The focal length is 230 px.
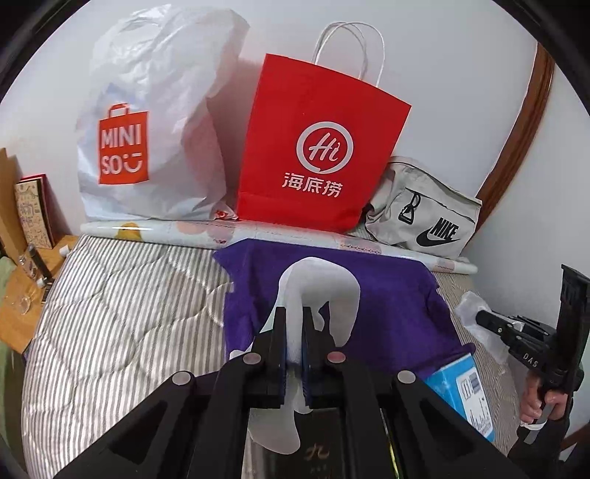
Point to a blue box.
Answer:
(465, 394)

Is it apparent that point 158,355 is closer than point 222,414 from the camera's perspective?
No

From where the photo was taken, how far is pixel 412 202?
1.266ft

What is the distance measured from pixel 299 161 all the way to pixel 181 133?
173 mm

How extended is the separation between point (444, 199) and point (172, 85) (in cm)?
50.6

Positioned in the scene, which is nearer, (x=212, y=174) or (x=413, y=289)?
(x=212, y=174)

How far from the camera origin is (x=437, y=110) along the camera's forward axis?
348 millimetres

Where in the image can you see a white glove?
(325, 287)

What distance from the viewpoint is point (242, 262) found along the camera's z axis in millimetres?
273

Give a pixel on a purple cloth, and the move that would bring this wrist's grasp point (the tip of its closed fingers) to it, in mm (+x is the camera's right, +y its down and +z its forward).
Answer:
(387, 291), offset (161, 26, 222)

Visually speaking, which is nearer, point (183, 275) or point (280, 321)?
point (280, 321)

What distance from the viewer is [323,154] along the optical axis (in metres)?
0.308

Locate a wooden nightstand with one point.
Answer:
[22,302]

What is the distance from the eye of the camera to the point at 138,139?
0.630 feet

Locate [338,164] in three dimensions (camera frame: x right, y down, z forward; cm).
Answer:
(7.2, -13.8, 32.2)

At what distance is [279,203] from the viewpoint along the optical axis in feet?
1.202

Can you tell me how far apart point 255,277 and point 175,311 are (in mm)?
109

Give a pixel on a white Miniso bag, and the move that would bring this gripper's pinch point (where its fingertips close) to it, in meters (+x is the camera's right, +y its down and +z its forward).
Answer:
(148, 122), offset (-0.160, -0.184, 0.053)

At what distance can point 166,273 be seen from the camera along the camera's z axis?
269mm

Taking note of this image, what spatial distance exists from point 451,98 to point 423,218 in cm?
30.7

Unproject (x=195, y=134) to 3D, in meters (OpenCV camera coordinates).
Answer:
(-0.116, -0.146, 0.228)

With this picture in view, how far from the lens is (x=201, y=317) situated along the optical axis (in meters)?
0.245

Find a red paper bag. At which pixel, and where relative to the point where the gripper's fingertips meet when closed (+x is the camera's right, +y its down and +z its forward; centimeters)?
(317, 147), offset (3.8, -19.0, 16.9)
